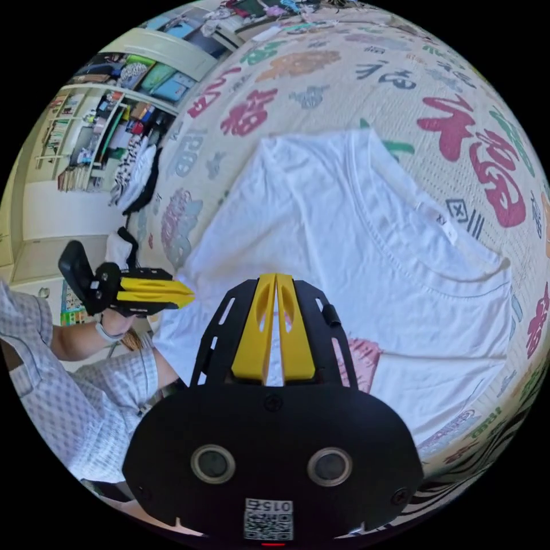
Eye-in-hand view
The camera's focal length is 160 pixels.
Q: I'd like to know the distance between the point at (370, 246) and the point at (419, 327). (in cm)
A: approx 9.7 cm
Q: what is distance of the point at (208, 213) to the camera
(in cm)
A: It's roughly 24.4 cm from the lens.
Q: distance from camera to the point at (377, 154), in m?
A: The camera is 0.118 m from the point at (377, 154).
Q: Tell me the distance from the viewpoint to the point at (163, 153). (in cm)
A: 33.4 cm.
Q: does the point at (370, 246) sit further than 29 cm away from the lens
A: No
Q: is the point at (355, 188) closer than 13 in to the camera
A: Yes
